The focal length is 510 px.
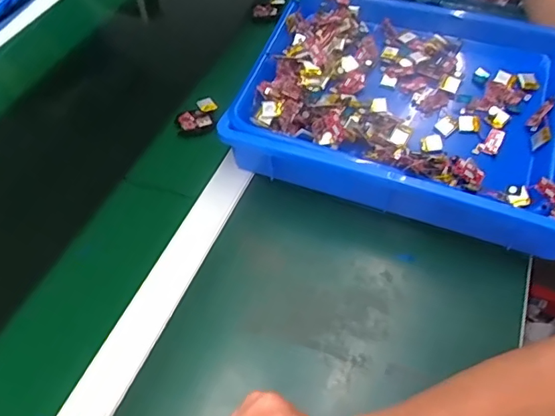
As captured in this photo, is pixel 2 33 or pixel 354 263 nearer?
pixel 354 263

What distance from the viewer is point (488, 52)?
588mm

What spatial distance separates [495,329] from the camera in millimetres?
422

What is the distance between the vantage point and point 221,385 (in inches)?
16.36

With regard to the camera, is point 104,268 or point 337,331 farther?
point 104,268

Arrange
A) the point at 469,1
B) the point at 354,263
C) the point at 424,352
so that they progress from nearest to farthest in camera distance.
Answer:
the point at 424,352
the point at 354,263
the point at 469,1

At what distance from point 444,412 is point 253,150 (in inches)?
11.71

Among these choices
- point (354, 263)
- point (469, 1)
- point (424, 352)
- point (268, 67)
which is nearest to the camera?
point (424, 352)

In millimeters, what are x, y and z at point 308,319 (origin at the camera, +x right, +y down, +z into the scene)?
(28, 101, 461)

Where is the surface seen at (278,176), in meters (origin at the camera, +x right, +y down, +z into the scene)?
(0.002, -0.034, 0.547)

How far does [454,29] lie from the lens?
0.600m

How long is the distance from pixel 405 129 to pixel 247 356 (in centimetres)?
28.2

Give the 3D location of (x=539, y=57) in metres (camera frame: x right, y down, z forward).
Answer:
(0.296, -0.171, 0.573)

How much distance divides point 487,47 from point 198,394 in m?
0.491

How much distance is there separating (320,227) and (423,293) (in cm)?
12.8

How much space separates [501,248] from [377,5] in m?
0.323

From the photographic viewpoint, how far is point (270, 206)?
54.3 centimetres

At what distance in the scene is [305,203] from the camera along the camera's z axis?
55.0cm

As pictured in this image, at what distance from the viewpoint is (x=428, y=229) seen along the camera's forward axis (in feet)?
1.693

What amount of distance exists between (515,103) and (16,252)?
2.412ft

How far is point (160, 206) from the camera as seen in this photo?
0.573 meters

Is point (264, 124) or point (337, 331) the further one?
point (264, 124)

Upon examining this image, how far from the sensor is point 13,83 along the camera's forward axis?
124.5 centimetres
